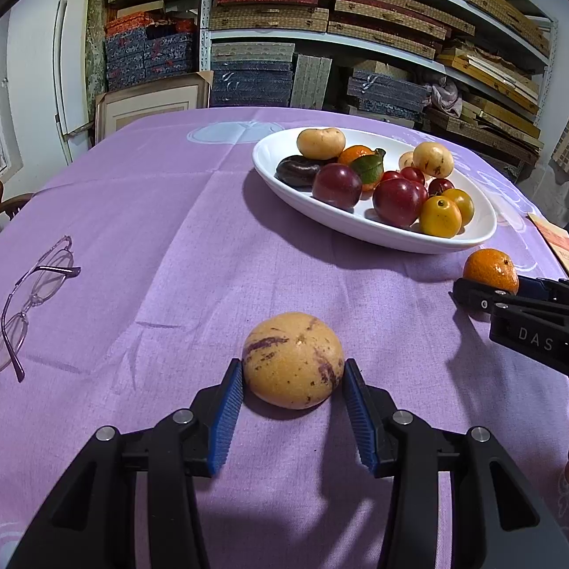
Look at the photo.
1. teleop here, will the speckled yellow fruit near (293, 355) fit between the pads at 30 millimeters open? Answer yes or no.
No
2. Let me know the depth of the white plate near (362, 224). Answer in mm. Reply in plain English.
The depth is 160 millimeters.
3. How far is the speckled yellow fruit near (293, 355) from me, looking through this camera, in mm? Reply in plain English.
103 millimeters.
